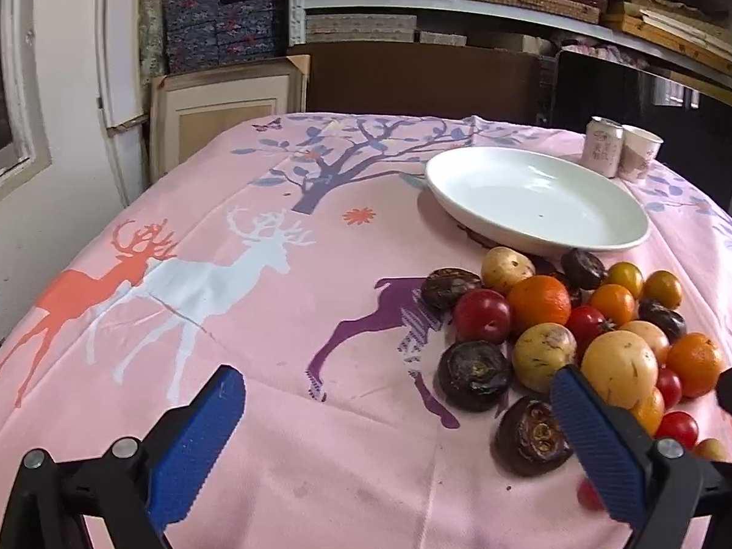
the red tomato at column 482, row 313 grip opening - 3.6 centimeters
the white plate distance from viewpoint - 41.0 centimeters
spatial distance the dark brown fruit at column 444, row 285 to the red tomato at column 482, row 313 - 4.0 centimeters
the dark brown fruit at column 444, row 285/the dark wrinkled round fruit at column 475, row 371 farther from lens - the dark brown fruit
